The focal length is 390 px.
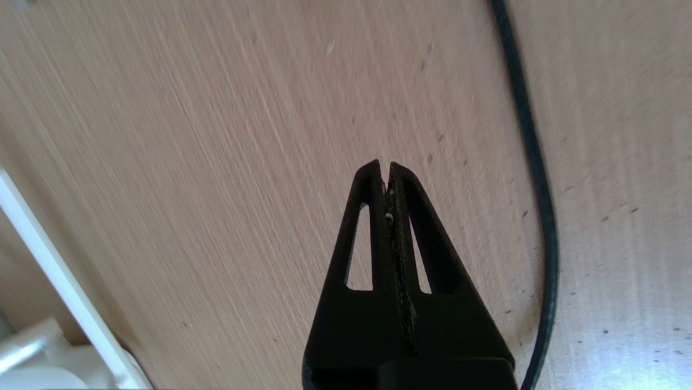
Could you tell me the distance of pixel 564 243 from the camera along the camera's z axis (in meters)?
0.173

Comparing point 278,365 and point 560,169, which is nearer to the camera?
point 560,169

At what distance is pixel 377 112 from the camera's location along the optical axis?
173mm

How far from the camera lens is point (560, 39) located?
14.0 cm

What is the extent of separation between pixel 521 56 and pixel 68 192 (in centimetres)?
28.0

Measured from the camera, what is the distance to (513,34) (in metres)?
0.143

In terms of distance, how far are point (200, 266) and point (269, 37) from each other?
0.153 m

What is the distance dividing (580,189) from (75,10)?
256 millimetres

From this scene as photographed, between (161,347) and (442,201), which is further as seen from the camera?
(161,347)

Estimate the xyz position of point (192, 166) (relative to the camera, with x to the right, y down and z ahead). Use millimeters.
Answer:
(-87, -16, 219)

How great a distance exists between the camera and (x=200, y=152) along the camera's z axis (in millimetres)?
213

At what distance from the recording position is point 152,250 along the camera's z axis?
260mm

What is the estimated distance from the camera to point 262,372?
278 mm

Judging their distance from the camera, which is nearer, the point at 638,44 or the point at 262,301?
the point at 638,44

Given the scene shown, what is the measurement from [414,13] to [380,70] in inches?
1.01

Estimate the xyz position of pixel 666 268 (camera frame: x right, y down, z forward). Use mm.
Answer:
(138, 32, 165)

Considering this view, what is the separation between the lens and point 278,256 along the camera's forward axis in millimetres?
229

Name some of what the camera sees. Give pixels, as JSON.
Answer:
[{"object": "cable", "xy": [535, 169]}]
